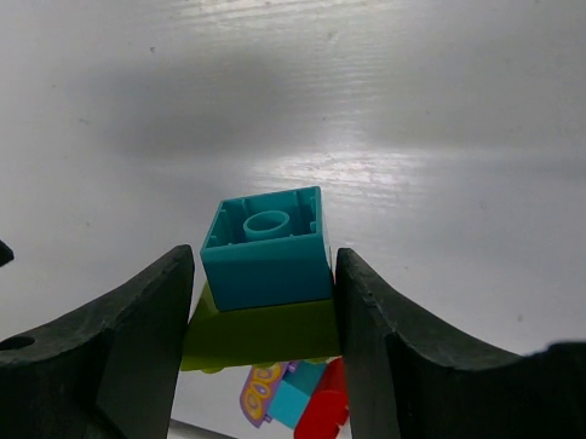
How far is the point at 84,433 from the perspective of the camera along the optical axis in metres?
0.069

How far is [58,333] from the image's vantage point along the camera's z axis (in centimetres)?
8.1

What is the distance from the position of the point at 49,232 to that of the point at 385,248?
259 mm

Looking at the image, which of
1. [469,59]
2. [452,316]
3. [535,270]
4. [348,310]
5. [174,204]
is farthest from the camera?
[174,204]

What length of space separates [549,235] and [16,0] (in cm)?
33.7

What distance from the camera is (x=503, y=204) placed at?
0.225 m

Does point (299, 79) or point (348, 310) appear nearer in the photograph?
point (348, 310)

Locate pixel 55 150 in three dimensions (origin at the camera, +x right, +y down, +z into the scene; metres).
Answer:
(-0.167, -0.048, 0.326)

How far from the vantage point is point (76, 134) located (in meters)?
0.312

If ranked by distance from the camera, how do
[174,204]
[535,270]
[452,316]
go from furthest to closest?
[174,204], [452,316], [535,270]

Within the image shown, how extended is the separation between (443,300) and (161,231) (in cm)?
18.0

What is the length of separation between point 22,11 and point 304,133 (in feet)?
0.672

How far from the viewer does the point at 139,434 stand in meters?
0.094

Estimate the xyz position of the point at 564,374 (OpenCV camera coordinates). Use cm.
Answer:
(1.9, 1.1, 3.4)

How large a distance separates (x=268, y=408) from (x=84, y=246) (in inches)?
7.03

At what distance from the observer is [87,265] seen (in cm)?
35.6

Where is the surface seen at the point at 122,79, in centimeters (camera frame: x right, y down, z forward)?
(-10.3, -8.5, 28.1)

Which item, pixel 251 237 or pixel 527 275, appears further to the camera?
pixel 527 275

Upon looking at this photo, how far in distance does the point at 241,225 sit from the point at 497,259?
0.149m

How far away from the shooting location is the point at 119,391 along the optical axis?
0.082 m

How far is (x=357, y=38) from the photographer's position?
22.2 centimetres

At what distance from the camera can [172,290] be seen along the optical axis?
0.390ft

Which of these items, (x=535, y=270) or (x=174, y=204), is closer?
(x=535, y=270)
